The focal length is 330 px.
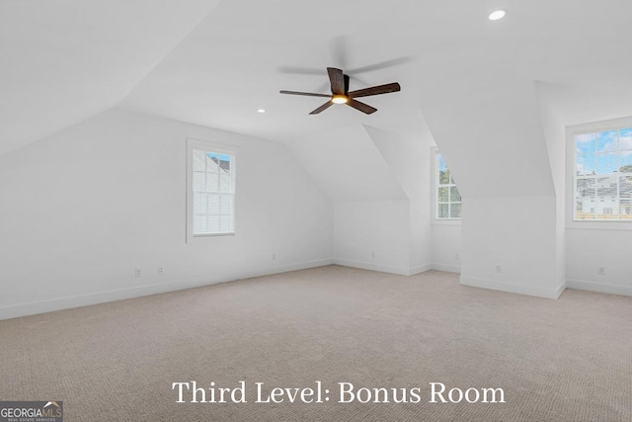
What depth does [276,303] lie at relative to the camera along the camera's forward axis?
4.39 meters

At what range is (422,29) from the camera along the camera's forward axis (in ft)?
8.32

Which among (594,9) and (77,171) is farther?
(77,171)

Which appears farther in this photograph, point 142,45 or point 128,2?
point 142,45

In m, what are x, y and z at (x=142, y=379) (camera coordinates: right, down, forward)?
(-1.28, 1.24, 2.41)

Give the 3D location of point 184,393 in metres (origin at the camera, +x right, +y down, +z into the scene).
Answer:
(-0.90, 1.25, 2.23)

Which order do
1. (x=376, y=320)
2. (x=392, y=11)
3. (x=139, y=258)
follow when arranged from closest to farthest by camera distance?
(x=392, y=11)
(x=376, y=320)
(x=139, y=258)

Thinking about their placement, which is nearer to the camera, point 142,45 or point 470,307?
point 142,45

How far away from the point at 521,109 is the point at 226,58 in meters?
3.41

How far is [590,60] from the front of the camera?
9.96 feet

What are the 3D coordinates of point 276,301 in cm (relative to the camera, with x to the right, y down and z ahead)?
(-55, 125, 449)

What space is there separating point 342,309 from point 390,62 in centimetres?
287

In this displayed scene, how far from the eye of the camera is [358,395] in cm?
221

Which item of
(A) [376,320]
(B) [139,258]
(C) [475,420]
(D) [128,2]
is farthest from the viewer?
(B) [139,258]

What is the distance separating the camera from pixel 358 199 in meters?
7.20

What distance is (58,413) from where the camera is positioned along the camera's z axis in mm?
2010

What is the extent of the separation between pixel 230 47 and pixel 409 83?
1957mm

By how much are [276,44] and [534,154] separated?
3.67 meters

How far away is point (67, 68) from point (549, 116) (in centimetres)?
519

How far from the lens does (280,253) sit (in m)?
6.64

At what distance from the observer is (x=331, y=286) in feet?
17.9

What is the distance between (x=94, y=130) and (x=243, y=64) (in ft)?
8.30

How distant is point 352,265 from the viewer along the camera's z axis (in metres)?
7.33
